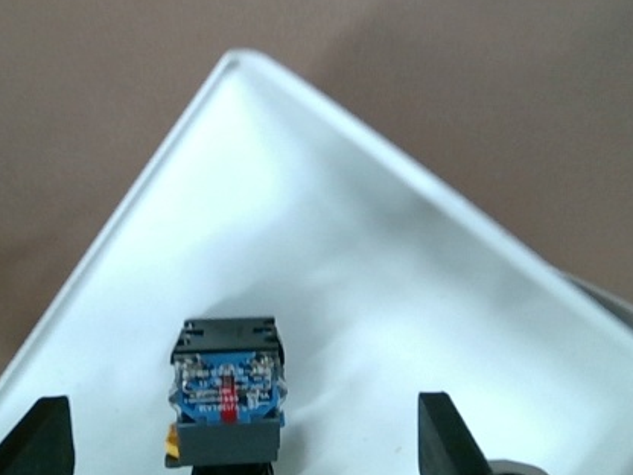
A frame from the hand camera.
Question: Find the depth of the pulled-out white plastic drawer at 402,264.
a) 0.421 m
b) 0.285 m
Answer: b

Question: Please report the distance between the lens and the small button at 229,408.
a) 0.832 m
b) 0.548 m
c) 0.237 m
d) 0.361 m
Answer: c

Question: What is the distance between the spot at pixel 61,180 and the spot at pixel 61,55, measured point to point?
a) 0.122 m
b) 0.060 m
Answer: b

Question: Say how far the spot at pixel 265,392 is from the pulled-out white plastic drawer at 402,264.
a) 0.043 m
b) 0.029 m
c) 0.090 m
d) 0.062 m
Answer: c

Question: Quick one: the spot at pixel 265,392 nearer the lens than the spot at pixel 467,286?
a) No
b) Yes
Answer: b

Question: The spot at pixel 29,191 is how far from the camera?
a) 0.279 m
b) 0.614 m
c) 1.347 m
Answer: a

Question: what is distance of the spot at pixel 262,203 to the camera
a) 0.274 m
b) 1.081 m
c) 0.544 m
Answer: a

